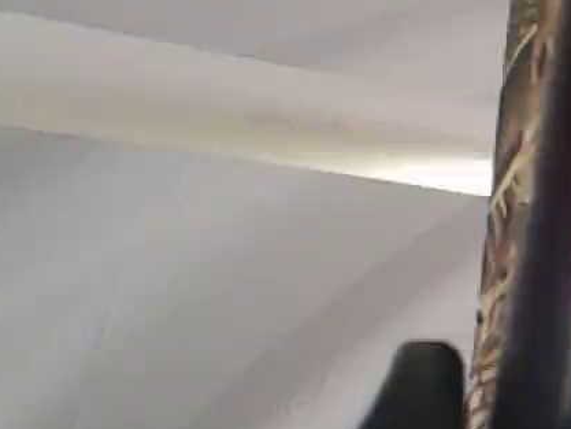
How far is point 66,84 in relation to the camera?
0.338 meters

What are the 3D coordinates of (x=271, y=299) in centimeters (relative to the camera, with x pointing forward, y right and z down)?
(125.9, -1.3, 8.5)

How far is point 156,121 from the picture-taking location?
1.103 ft

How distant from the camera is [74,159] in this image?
1181 millimetres

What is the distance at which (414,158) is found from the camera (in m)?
0.329

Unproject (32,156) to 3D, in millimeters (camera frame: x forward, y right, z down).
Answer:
(1175, -227, -54)

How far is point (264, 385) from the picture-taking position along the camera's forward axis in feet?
4.233

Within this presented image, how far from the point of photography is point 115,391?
1299mm

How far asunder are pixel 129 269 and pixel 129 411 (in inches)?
6.35

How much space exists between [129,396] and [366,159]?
100.6cm

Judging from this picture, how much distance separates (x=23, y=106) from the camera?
34.3cm

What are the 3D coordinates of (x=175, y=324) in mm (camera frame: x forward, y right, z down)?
(1269, -106, 108)

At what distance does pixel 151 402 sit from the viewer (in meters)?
1.304

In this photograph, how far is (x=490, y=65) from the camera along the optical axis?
45.21 inches

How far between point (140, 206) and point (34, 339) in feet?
0.572

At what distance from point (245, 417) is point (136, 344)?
0.442ft

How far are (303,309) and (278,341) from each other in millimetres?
43
